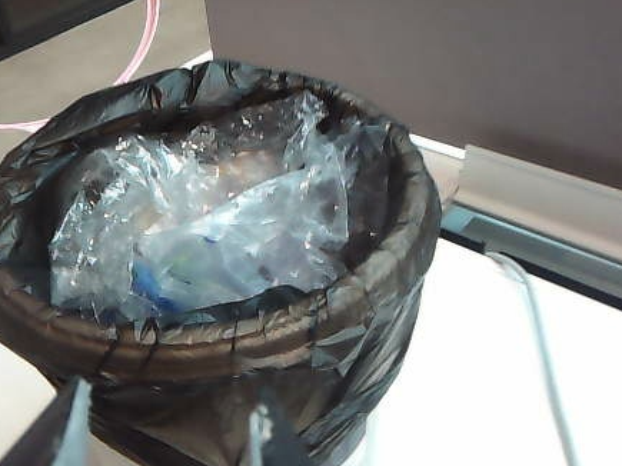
[request] Looking down the gripper's axis, how far ahead of the tips is the black garbage bag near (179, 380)?
[reply] 0.108 meters
